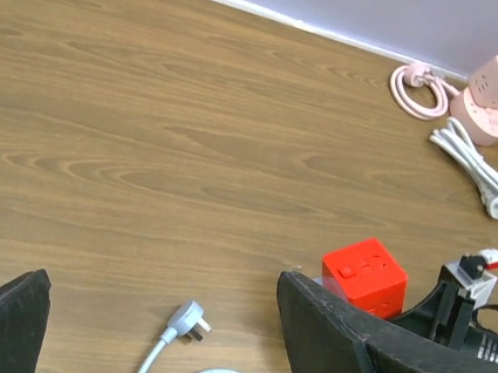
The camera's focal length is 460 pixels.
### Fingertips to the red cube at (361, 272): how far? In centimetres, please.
The distance separating the red cube at (361, 272) from the fingertips is 33.6 cm.

